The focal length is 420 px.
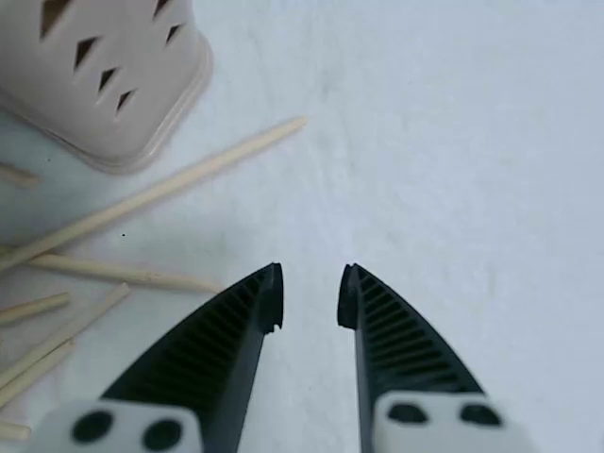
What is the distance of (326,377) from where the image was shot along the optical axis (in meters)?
0.186

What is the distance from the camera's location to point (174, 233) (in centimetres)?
18.3

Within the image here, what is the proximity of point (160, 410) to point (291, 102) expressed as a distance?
0.152 m

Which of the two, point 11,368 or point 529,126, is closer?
point 11,368

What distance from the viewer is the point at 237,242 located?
0.187 meters

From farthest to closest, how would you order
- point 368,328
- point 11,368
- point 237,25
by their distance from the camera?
point 237,25
point 11,368
point 368,328

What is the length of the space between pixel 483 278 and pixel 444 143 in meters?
0.067

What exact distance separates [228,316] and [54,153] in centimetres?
12.5

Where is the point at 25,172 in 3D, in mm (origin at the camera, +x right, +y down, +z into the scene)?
(-118, -23, 177)

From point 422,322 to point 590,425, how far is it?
6.15 inches

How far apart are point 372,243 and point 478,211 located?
55 mm

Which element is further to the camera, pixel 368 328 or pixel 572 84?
pixel 572 84

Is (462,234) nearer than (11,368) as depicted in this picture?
No

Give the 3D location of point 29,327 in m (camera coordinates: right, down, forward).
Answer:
(-0.113, 0.041, 0.171)

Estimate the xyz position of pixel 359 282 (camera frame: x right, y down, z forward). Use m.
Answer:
(0.014, 0.016, 0.124)

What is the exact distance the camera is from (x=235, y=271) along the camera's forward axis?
0.608ft

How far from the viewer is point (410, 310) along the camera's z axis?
0.110 meters

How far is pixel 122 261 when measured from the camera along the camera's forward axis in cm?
18.0

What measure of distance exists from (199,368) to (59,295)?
11.5 centimetres

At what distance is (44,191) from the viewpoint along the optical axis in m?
0.177

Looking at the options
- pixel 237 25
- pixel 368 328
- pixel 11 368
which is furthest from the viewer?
pixel 237 25

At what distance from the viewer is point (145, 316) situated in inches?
7.02

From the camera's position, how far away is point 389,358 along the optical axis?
9.4 cm
